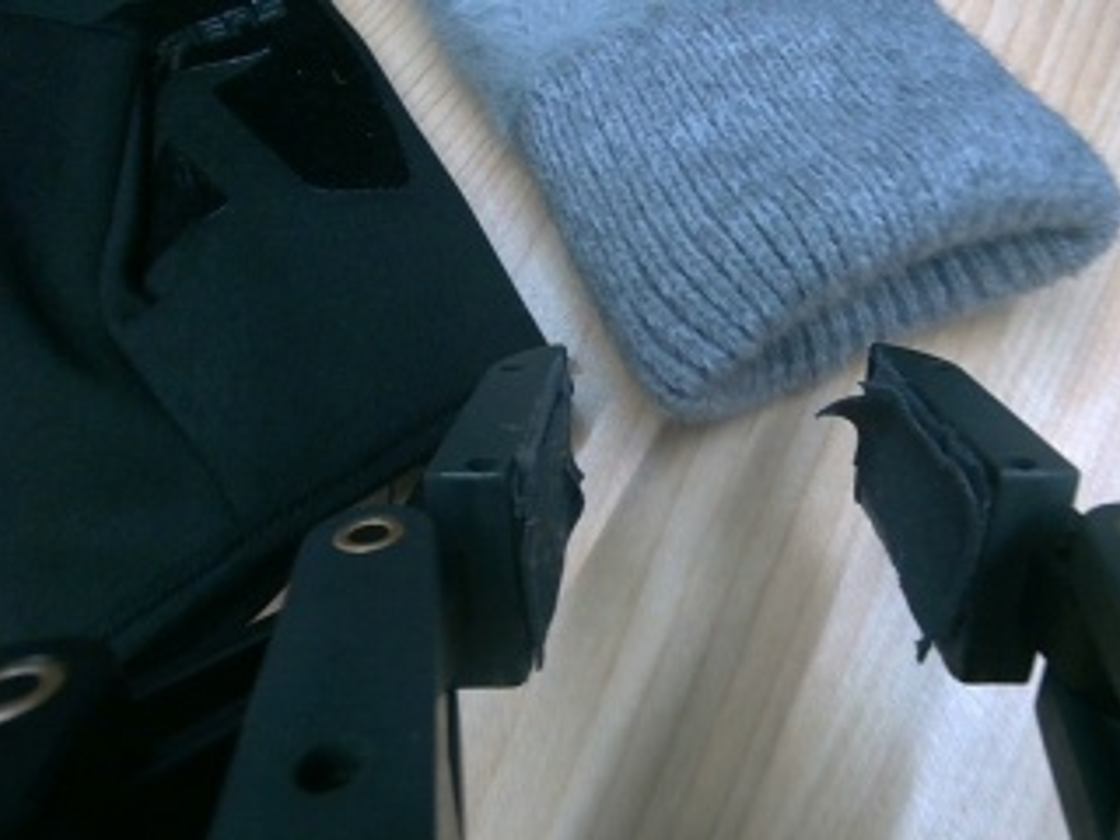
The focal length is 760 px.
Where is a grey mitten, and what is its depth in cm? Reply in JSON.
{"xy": [813, 183], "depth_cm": 11.5}
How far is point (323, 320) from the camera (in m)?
0.116
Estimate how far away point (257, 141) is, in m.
0.130
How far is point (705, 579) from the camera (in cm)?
11.8
